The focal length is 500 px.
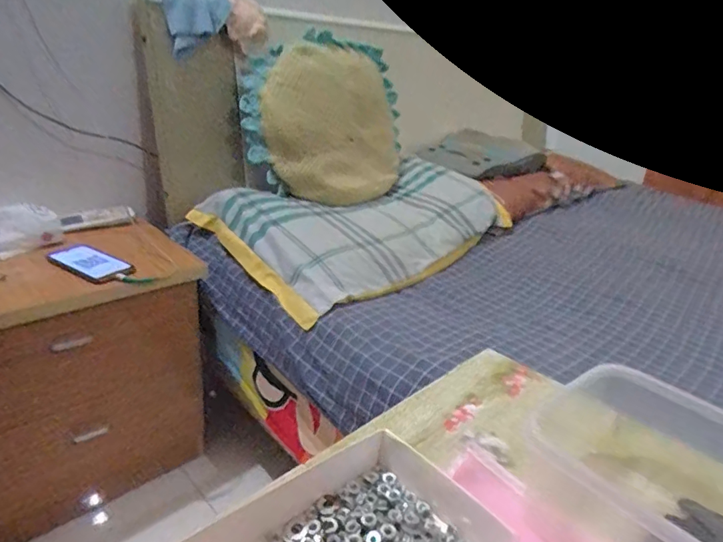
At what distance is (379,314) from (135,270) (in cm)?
43.7

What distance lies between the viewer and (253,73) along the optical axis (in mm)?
1357

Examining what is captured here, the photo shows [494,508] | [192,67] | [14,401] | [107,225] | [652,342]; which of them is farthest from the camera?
[192,67]

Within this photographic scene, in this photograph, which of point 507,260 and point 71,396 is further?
point 507,260

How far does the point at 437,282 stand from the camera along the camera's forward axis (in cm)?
101.8

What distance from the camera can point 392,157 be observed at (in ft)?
4.519

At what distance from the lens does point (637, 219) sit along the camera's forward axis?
4.762 ft

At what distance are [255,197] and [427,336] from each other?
51.6 centimetres

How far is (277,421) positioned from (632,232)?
1.094 metres

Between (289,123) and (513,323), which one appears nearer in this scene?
(513,323)

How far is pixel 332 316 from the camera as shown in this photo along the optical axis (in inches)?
32.39

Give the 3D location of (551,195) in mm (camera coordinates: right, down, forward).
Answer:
(581, -230, 1517)

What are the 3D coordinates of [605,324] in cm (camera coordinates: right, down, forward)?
(45.8, 10.1, 92.7)

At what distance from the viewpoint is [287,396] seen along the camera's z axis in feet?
2.715

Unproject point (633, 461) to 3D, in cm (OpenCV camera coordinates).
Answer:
(25.6, 18.0, 46.7)

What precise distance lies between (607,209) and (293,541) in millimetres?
1457

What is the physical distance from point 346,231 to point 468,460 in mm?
631

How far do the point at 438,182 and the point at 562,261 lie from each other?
38.6 cm

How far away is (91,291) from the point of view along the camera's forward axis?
78.1cm

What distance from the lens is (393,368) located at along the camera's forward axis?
72.3 centimetres

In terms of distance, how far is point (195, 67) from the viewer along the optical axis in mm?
1320

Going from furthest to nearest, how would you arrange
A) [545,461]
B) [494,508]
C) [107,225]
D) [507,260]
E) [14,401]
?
[507,260], [107,225], [14,401], [545,461], [494,508]
